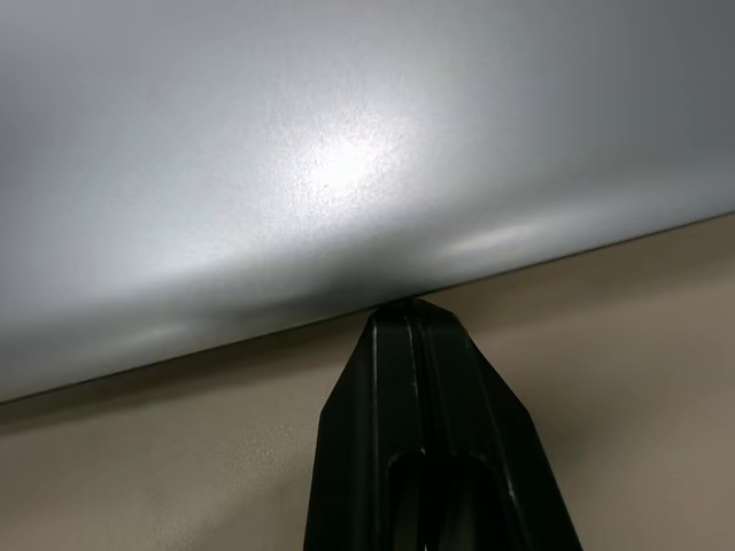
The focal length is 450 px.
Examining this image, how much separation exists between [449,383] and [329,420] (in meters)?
0.019

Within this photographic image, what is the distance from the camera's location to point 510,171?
84 mm

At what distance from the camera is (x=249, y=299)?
3.56 inches

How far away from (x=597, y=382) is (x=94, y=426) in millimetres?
119

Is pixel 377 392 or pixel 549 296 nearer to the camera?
pixel 377 392

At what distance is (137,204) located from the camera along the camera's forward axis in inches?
3.85

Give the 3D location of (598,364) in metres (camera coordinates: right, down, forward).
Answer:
(0.048, 0.019, 0.094)

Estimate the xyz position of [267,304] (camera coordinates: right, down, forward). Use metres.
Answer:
(-0.020, 0.006, 0.089)

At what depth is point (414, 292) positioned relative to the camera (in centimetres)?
8.5

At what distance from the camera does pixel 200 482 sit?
0.106m

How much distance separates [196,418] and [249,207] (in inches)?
2.10

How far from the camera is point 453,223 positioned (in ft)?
0.275

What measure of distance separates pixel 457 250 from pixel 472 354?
0.020 meters

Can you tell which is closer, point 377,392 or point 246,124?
point 377,392

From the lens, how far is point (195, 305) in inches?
3.64

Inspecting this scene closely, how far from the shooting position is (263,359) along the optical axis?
0.337 ft

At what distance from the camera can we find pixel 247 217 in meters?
0.093

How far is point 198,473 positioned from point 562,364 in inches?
3.41

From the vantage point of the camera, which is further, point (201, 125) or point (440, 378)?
point (201, 125)

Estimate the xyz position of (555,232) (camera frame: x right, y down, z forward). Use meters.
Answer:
(0.034, -0.008, 0.081)
